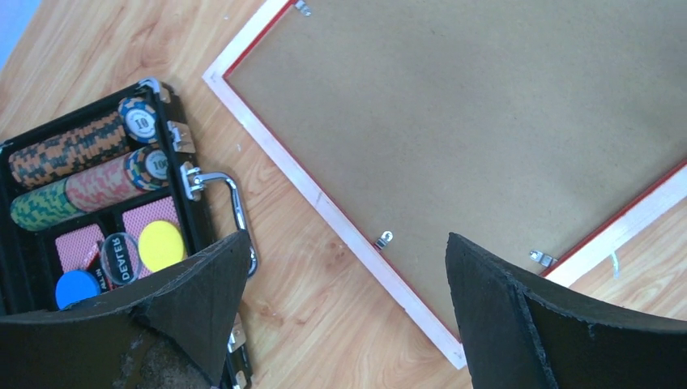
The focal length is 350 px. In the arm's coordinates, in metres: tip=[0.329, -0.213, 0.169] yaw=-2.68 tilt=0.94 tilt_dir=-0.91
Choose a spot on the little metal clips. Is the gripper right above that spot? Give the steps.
Little metal clips: at (382, 238)
Where the gripper would land: (394, 222)
Gap right in the image ≈ -0.009 m
Gap up in the image ≈ -0.014 m
Image right, in the arm's axes = (cos(yaw), sin(yaw)) = (cos(-2.68), sin(-2.68)) = (-0.895, -0.445)
Image up, in the arm's axes = (-sin(yaw), cos(yaw)) = (0.445, -0.895)
Move = gap right × image right + gap up × image up = -0.009 × (-0.895, -0.445) + (-0.014) × (0.445, -0.895) = (0.002, 0.017) m
Goal = tip + move = (0.329, -0.213) + (0.002, 0.017) = (0.331, -0.196) m
Distance to move = √(0.002² + 0.017²) = 0.017 m
Lined up (within 0.02 m)? 0.017 < 0.02, so yes
